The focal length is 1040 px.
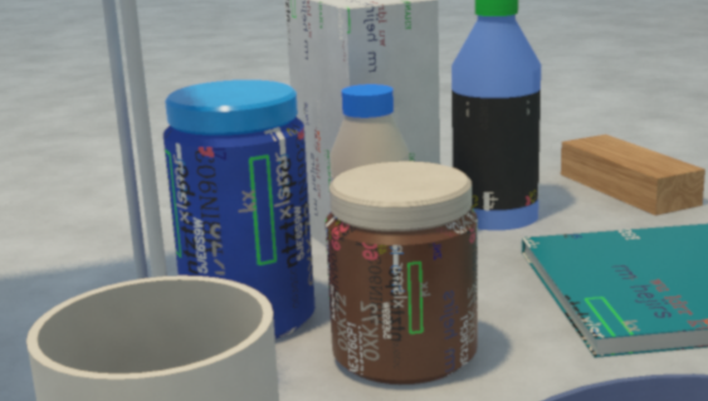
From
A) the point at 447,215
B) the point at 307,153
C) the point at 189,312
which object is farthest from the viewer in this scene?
the point at 307,153

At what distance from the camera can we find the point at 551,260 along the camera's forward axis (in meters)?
0.639

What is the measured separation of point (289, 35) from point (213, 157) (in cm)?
19.3

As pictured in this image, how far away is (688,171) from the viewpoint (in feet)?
2.447

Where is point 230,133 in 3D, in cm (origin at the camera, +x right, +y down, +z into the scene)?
(-6.3, -3.4, 53.5)

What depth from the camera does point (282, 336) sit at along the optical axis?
1.899 feet

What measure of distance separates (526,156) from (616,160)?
4.01 inches

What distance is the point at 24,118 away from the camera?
1114 mm

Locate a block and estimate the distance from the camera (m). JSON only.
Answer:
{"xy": [633, 174], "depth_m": 0.759}

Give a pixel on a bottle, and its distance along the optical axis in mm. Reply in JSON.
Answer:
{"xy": [498, 115], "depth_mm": 702}

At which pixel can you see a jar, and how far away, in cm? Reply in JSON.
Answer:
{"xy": [403, 272], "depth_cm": 49.5}

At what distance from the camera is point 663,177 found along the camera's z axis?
0.736 metres

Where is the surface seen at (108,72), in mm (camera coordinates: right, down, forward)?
(-312, -163, 1343)

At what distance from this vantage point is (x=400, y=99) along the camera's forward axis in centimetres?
65.2

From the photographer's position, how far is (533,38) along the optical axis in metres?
1.471

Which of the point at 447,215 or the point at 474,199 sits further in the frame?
the point at 474,199

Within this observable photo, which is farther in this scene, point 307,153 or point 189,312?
point 307,153

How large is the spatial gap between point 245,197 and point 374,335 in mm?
100

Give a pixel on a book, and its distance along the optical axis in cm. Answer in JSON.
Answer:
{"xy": [706, 282], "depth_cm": 59.7}

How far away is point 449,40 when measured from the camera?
4.841 ft

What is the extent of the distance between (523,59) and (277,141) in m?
0.230
